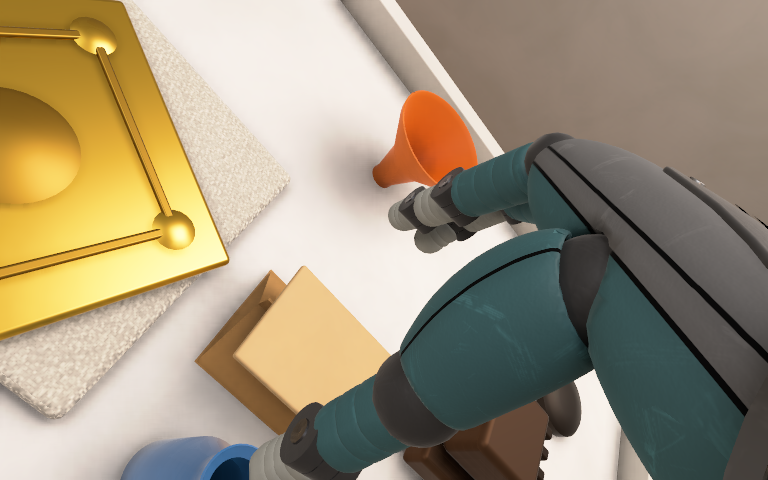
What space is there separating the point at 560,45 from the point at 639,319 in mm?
2098

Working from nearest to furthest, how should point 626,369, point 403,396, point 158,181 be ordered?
1. point 626,369
2. point 403,396
3. point 158,181

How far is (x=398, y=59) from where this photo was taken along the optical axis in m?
0.626

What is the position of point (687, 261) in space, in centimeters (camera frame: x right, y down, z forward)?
(3.8, 0.3, 6.3)

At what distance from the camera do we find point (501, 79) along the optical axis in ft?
6.844

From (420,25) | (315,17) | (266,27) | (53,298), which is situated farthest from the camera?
(420,25)

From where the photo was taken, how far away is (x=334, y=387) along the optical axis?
36.5 cm

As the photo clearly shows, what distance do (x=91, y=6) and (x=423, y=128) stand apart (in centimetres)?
31.3

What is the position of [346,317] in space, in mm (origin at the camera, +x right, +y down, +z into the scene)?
(-30, 61, 392)

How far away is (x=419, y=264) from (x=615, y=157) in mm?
468

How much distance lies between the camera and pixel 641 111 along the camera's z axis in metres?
1.941

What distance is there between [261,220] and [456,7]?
6.016 ft

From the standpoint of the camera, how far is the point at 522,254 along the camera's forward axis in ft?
0.258

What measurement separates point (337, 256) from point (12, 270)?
26.0cm

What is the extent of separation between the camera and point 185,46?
435 millimetres

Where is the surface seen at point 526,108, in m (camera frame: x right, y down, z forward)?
(0.611, -0.563, 2.122)

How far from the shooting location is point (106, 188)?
329mm

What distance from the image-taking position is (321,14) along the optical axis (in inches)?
22.67

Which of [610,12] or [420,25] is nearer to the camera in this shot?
[610,12]

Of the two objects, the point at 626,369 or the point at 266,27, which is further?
the point at 266,27

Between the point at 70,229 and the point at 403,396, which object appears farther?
the point at 70,229

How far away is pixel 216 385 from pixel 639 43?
6.415ft

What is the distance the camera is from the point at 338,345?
1.242ft
